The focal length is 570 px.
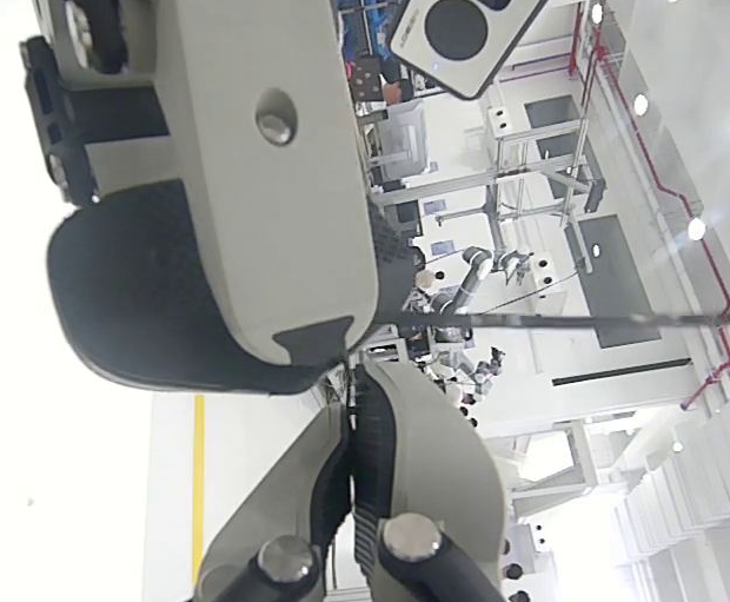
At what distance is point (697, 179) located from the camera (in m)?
6.012

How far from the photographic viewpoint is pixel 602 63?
23.983 ft

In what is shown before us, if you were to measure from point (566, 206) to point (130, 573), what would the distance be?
6.077m

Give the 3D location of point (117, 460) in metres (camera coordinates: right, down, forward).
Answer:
(-0.264, 0.170, 0.584)

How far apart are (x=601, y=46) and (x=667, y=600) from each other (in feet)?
21.371

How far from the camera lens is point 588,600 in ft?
20.348

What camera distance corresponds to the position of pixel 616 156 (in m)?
6.890

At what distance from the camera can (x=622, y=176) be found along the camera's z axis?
22.272 feet

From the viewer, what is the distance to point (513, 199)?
590.9 centimetres

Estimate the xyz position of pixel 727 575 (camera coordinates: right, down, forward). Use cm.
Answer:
(381.2, 281.0, 556.1)

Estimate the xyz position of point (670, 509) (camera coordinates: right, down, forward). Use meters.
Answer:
(3.336, 2.210, 5.891)

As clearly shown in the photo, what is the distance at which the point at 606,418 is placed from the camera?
6.303 m

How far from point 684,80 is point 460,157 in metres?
2.385

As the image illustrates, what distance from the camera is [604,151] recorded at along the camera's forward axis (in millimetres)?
6962

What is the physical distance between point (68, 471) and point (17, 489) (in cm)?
7.2

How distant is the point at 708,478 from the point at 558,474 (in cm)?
155.6

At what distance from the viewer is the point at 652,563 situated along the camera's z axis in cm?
633.5
